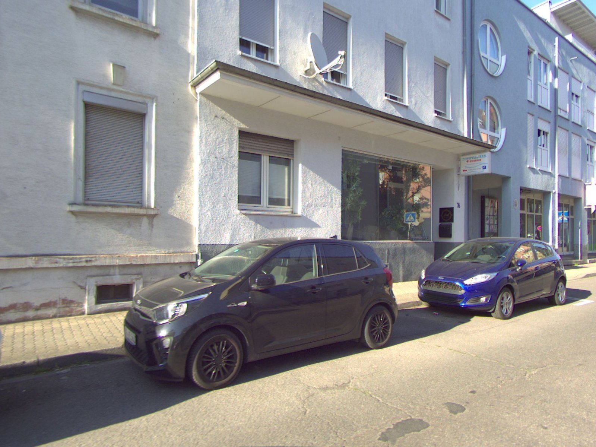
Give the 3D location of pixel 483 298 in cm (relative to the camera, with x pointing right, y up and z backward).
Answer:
(334, -131, -683)

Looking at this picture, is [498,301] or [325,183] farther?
[325,183]

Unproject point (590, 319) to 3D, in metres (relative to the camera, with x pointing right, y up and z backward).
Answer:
(4.98, -1.58, -6.55)

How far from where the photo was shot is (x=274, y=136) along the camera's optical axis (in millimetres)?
8574

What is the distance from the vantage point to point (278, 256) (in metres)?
5.45

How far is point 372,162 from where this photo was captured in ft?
37.5

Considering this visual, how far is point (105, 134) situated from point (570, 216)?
22916mm

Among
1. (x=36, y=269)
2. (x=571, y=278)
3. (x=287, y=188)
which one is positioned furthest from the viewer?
(x=571, y=278)

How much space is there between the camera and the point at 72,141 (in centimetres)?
580

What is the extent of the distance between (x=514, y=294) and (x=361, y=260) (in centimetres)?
422

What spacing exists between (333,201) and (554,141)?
15.1 m

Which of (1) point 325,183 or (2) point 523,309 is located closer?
(2) point 523,309

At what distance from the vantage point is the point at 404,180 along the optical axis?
13.9 metres

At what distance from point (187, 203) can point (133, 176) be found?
107 centimetres

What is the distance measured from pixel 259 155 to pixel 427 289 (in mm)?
4511

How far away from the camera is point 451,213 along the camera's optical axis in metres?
12.7

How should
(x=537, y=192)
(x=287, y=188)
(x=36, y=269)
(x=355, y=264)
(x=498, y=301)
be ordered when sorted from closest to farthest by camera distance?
(x=355, y=264) < (x=36, y=269) < (x=498, y=301) < (x=287, y=188) < (x=537, y=192)

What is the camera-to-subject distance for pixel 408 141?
11.2 m

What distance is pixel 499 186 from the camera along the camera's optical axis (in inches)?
613

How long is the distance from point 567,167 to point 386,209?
14.0m

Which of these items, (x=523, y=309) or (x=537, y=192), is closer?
(x=523, y=309)

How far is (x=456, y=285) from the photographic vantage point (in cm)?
707

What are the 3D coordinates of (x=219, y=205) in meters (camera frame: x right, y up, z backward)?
(-1.61, 0.36, -7.38)
